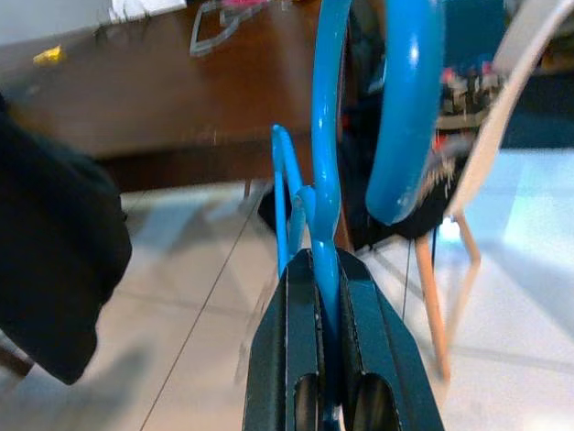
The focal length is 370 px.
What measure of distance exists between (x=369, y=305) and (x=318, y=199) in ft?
0.090

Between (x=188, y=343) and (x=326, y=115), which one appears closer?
(x=326, y=115)

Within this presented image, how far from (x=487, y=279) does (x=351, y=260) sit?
101.9cm

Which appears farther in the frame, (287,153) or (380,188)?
(287,153)

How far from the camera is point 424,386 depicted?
6.6cm

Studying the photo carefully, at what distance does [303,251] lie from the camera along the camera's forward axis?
97mm

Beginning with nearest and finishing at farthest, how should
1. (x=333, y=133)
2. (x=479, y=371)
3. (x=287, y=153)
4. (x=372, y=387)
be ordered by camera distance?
1. (x=372, y=387)
2. (x=333, y=133)
3. (x=287, y=153)
4. (x=479, y=371)

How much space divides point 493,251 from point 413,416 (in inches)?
43.43

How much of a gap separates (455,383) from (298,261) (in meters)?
0.877

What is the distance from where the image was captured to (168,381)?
1.014m

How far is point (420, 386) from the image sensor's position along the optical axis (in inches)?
2.59

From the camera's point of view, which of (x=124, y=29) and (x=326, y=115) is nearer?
(x=326, y=115)

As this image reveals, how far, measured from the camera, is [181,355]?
3.504ft

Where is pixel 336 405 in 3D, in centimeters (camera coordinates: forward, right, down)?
(7.6, 1.0, 3.9)

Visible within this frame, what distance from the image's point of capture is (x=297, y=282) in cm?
8.4

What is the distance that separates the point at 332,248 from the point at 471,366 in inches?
35.23

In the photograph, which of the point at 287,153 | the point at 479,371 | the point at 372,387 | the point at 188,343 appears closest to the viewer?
the point at 372,387

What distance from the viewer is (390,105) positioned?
0.203 feet

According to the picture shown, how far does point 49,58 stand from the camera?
92.9 cm

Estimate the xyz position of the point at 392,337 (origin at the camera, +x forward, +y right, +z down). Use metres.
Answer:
(0.073, 0.021, 0.024)

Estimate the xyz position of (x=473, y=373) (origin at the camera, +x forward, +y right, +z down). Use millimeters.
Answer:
(812, 406, 344)

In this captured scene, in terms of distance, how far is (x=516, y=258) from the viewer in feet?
3.228
